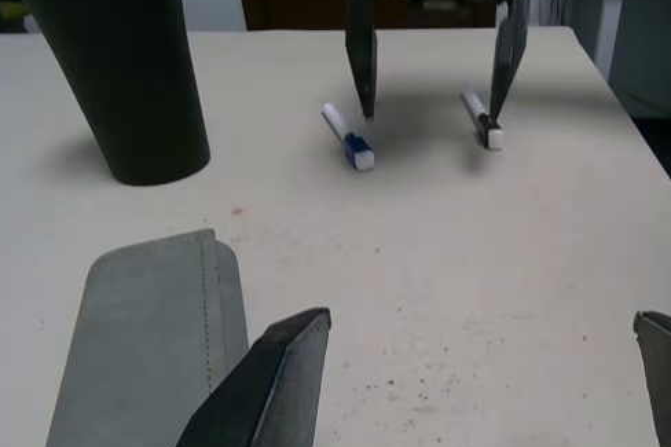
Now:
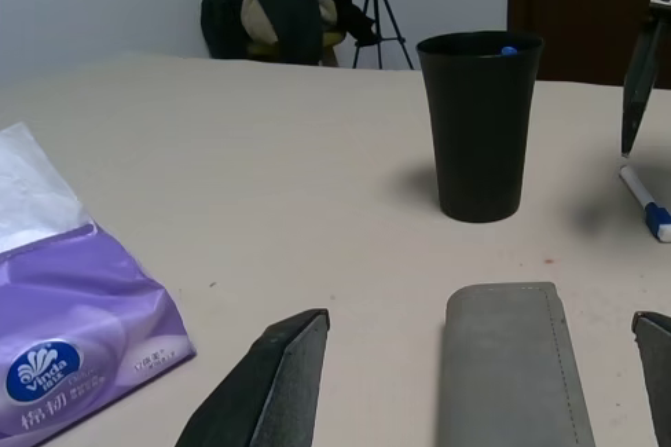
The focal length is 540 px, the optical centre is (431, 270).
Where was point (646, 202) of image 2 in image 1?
[345, 134]
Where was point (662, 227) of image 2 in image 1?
[357, 156]
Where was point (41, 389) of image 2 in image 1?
out of view
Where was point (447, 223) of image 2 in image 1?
[118, 190]
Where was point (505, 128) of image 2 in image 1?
[154, 65]
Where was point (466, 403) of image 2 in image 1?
[75, 394]
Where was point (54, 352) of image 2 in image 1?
out of view
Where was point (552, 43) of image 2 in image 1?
[294, 6]
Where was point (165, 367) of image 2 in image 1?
out of view
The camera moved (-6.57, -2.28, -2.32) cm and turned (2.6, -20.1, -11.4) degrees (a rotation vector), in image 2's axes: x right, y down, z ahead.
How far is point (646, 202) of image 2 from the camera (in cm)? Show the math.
Same point in image 1: (345, 134)
Lens distortion: small
Corrected for the turn = (345, 134) rotated by (-2.6, 20.1, 11.4) degrees = (562, 163)
Shift in x = 562 - 646 = -84 px
Pixels from centre = 562 - 431 = 131 px
Depth = (focal length * move right - pixels from centre * move ahead) / shift = (540 * (-6.57) - 131 * (-2.32)) / (-84) = (-3547.8 - (-303.92)) / (-84) = -3243.88 / (-84) = 38.6 cm
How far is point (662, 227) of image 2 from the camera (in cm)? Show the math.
Same point in image 1: (357, 156)
Lens distortion: small
Corrected for the turn = (357, 156) rotated by (-2.6, 20.1, 11.4) degrees = (569, 186)
Shift in x = 569 - 662 = -93 px
Pixels from centre = 569 - 431 = 138 px
Depth = (focal length * move right - pixels from centre * move ahead) / shift = (540 * (-6.57) - 138 * (-2.32)) / (-93) = (-3547.8 - (-320.16)) / (-93) = -3227.64 / (-93) = 34.7 cm
